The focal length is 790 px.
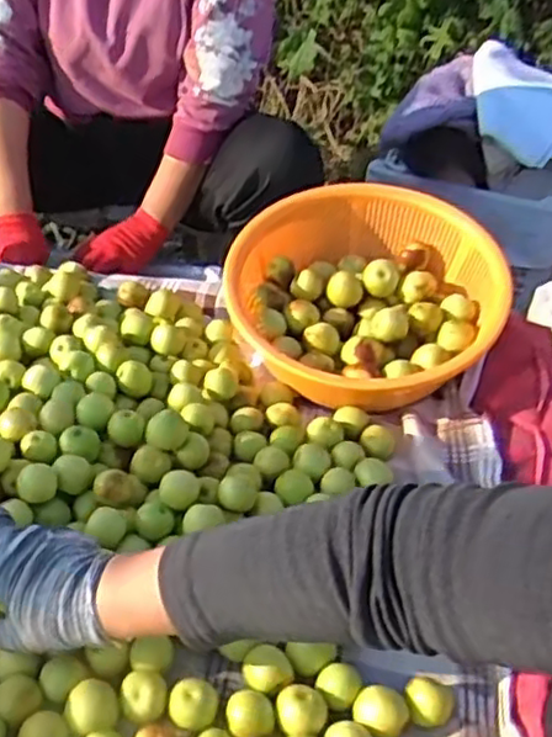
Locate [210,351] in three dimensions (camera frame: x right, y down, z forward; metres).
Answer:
(-0.068, -0.016, 0.802)

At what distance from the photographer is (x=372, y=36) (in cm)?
198.6

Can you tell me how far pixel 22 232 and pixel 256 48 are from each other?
0.41 meters

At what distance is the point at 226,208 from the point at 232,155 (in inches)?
2.81

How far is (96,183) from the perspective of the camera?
128.5 cm

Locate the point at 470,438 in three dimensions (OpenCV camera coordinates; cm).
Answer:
(17.5, 6.4, 72.4)

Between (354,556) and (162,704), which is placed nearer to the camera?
(354,556)

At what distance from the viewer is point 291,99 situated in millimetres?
2121

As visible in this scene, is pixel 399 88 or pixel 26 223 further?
pixel 399 88

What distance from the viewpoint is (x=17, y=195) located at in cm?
112.4

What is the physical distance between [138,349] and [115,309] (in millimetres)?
85

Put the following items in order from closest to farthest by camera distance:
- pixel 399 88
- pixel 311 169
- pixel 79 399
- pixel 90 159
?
1. pixel 79 399
2. pixel 311 169
3. pixel 90 159
4. pixel 399 88

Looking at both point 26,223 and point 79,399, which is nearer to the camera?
point 79,399

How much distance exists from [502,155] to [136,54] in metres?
0.72

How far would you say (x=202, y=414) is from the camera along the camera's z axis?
2.287 ft

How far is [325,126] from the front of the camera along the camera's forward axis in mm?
2101

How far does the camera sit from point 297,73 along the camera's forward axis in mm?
2062

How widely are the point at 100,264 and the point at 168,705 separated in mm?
778

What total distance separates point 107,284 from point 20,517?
0.38 metres

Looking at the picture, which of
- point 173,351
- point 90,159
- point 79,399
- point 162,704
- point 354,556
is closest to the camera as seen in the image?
point 354,556

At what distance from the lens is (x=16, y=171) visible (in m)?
1.12

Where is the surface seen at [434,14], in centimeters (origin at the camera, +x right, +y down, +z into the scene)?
(36.1, -81.1, 193.7)

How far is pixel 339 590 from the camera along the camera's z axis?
389mm
